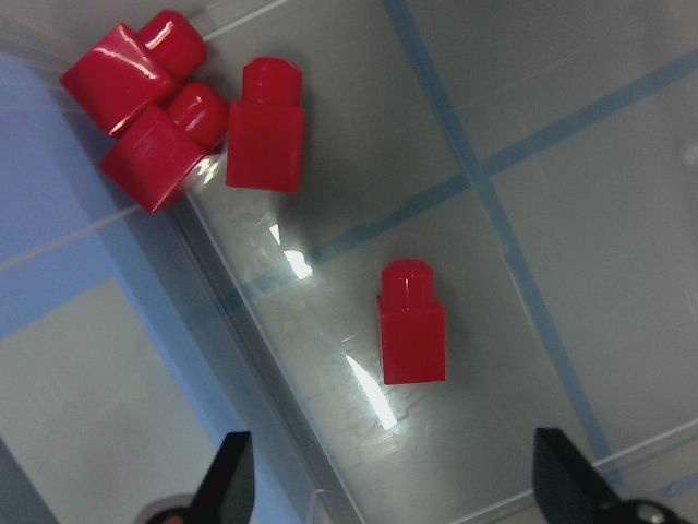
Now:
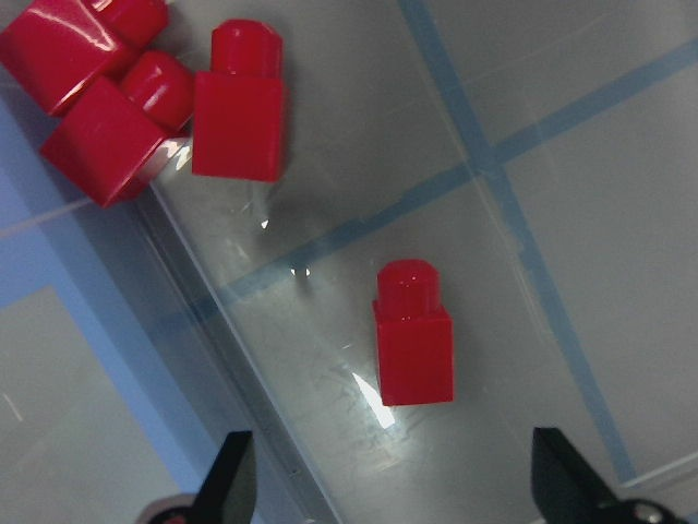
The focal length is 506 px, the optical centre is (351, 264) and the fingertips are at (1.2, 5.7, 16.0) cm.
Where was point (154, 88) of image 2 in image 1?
[195, 114]
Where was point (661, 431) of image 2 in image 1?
[632, 414]
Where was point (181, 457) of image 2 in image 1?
[213, 427]
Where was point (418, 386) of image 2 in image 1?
[415, 367]
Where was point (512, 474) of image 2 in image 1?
[500, 450]
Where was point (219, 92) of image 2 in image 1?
[250, 118]
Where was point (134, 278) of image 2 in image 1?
[174, 274]
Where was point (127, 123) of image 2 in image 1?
[172, 143]
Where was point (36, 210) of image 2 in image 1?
[94, 216]
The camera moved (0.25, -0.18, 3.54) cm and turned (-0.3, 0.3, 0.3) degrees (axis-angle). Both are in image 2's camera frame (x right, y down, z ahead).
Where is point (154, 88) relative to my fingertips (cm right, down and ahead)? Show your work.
Same point in image 1: (195, 114)
Lens distortion: small
Without the rotation = (195, 114) rotated by (0.3, -0.3, -0.3) degrees = (191, 112)
Shift in x = 191 - 154 = 37 px
Pixels from centre = 191 - 351 = -160 px
Depth = (focal length · move right - pixels from centre · move ahead) / shift = (506 · 0.25 - (-160) · 3.54) / 37 = (126.5 - (-566.4)) / 37 = 692.9 / 37 = 18.7 cm
Right of the camera = (x - centre x) · depth / focal length = (154 - 351) · 18.7 / 506 = -7.3 cm
Down from the camera = (y - centre y) · depth / focal length = (88 - 264) · 18.7 / 506 = -6.5 cm
From the fingertips = (right, down, depth) - fingertips = (-7.3, -6.5, 18.7) - (1.2, 5.7, 16.0) = (-8.5, -12.2, 2.7) cm
Between the fingers? no
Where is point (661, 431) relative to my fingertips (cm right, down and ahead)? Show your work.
Same point in image 1: (632, 414)
Lens distortion: small
Without the rotation = (632, 414) rotated by (0.3, -0.3, -0.3) degrees = (629, 409)
Shift in x = 629 - 661 = -32 px
Pixels from centre = 629 - 351 = 278 px
Depth = (focal length · move right - pixels from centre · move ahead) / shift = (506 · 0.25 - 278 · 3.54) / (-32) = (126.5 - 984.12) / (-32) = -857.62 / (-32) = 26.8 cm
Right of the camera = (x - centre x) · depth / focal length = (661 - 351) · 26.8 / 506 = 16.4 cm
Down from the camera = (y - centre y) · depth / focal length = (431 - 264) · 26.8 / 506 = 8.8 cm
From the fingertips = (right, down, depth) - fingertips = (16.4, 8.8, 26.8) - (1.2, 5.7, 16.0) = (15.2, 3.1, 10.8) cm
Between the fingers? no
